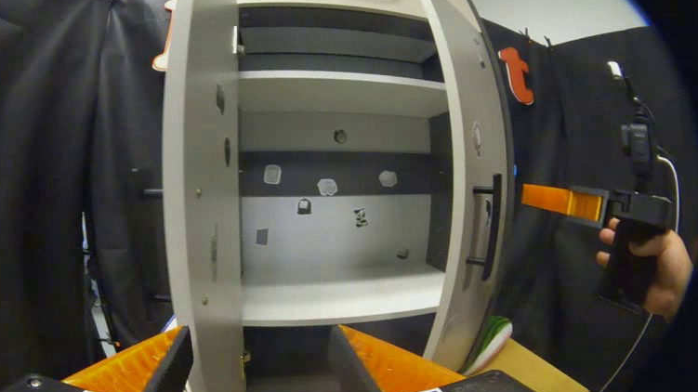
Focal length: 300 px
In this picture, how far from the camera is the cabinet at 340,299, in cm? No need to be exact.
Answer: 54 centimeters.
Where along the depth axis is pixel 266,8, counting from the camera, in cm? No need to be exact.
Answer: 42 centimeters.
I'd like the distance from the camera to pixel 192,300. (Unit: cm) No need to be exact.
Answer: 16 centimeters.
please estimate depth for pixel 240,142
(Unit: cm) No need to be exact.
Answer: 65 centimeters.
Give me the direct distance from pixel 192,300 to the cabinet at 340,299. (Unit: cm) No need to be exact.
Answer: 41 centimeters.
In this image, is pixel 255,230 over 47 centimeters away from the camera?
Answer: Yep.
